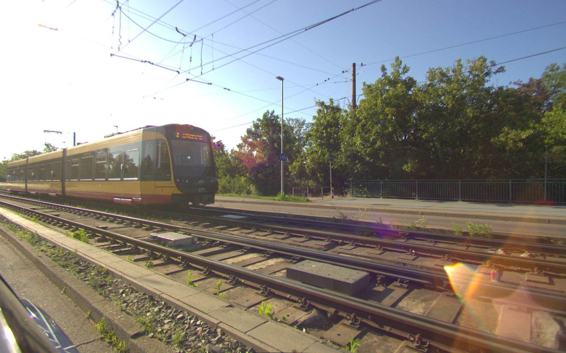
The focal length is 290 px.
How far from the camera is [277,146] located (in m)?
32.1

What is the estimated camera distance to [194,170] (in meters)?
10.6

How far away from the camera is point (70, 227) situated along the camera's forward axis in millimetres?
8754

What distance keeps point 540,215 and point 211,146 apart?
1325 centimetres

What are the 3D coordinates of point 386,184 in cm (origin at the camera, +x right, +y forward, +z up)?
(799, 2186, -61)

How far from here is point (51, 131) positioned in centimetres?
2449

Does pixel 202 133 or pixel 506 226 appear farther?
pixel 202 133

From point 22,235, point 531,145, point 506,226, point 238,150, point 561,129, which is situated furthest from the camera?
point 238,150

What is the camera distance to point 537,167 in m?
20.7

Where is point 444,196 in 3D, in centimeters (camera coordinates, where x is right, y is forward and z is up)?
(1162, 2063, -143)

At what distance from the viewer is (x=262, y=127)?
3402cm

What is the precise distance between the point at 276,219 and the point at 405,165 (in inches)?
445

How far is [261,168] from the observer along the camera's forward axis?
3040cm

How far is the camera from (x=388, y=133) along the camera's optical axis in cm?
1883

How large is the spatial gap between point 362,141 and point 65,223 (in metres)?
17.1

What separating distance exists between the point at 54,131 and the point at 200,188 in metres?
21.6

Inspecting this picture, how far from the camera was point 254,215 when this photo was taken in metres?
10.4

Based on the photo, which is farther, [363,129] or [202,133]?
[363,129]

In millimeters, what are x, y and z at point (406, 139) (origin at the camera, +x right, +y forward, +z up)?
(10320, 23837, 2812)

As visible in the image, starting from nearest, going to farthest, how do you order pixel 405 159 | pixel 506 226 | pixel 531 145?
pixel 506 226
pixel 531 145
pixel 405 159

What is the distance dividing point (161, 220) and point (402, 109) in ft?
59.1

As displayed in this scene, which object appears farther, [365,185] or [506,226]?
[365,185]

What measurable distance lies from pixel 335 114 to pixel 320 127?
2397mm
